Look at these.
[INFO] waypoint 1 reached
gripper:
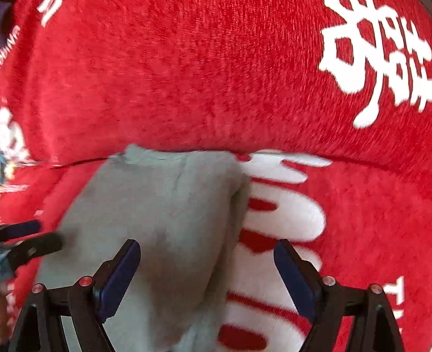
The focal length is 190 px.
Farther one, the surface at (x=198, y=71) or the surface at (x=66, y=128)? the surface at (x=66, y=128)
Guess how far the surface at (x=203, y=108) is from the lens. 19.0 centimeters
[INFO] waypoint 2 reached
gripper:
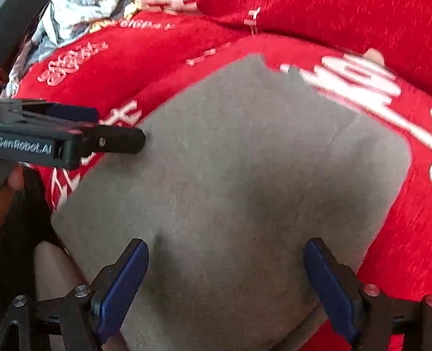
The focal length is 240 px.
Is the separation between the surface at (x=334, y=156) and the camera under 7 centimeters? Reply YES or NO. NO
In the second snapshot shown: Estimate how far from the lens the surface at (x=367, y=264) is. 14.6 centimeters
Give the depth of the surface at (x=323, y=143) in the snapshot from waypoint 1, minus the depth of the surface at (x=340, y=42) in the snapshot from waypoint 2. -13.8 centimeters
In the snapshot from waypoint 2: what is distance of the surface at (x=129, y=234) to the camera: 14.5 centimeters
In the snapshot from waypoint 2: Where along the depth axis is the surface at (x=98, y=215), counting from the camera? 15.9 centimeters
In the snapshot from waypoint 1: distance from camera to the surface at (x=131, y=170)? 24.0 centimeters
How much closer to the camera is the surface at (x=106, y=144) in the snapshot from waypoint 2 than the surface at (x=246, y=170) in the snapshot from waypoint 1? 11.2 centimeters
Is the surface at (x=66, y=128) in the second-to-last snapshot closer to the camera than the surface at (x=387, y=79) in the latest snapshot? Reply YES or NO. YES
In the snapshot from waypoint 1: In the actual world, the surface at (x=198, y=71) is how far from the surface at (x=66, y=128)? 24.8 centimeters
